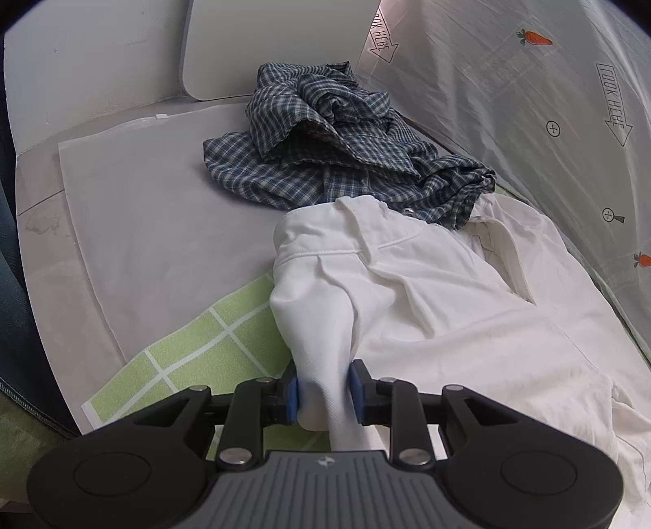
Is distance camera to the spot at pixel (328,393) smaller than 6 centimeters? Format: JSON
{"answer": false}
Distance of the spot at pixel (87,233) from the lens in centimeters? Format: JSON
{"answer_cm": 17.3}
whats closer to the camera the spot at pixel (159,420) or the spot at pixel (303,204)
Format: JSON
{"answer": "spot at pixel (159,420)"}
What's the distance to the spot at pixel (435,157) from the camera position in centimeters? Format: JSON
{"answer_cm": 33.4}
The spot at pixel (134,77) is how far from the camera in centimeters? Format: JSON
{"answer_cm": 26.2}
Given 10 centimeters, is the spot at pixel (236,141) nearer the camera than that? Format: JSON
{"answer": false}
